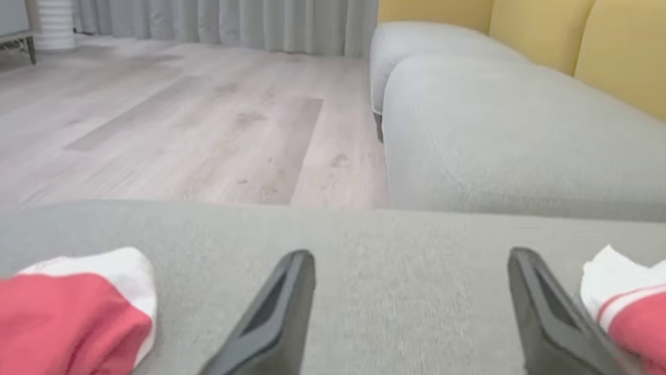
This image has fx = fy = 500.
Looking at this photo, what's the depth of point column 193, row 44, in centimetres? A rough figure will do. 367
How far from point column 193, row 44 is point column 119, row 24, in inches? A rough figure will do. 21
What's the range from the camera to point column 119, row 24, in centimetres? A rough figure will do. 373
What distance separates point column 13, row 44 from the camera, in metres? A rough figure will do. 2.91
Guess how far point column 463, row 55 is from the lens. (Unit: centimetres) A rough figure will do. 153
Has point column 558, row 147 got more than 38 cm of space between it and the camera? Yes.
